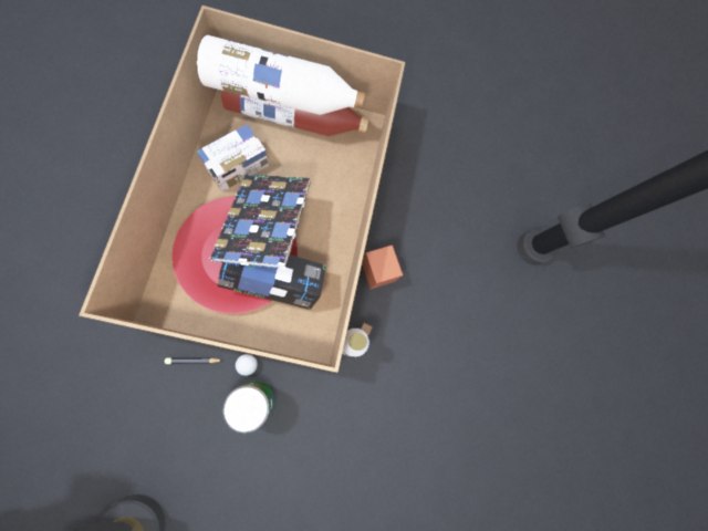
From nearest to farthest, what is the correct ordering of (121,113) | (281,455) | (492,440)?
(281,455) < (492,440) < (121,113)

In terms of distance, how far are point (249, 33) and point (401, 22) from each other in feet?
1.41

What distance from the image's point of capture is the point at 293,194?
702mm

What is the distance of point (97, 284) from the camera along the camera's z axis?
58.4 cm

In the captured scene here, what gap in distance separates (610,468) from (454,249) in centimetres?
55.4

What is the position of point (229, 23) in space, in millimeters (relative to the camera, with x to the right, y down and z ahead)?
(-243, -472, 731)

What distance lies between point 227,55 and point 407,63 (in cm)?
46.4

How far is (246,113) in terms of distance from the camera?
2.667 ft

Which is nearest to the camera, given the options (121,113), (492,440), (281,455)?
(281,455)

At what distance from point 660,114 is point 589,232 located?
612 mm

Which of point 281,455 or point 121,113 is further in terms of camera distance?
point 121,113

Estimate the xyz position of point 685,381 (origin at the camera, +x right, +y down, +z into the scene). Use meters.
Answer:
(0.744, 0.260, 0.841)

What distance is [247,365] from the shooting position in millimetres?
700

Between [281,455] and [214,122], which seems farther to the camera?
[214,122]

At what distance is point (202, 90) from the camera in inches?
31.00

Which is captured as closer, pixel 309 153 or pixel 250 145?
pixel 250 145

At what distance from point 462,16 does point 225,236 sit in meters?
0.87

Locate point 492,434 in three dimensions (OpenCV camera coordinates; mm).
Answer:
(283, 344, 764)

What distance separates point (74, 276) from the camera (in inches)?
28.96

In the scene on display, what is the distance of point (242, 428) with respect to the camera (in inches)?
24.06

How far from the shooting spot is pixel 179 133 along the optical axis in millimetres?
731

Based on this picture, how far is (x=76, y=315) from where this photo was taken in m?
0.72

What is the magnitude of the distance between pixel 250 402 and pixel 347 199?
1.508ft
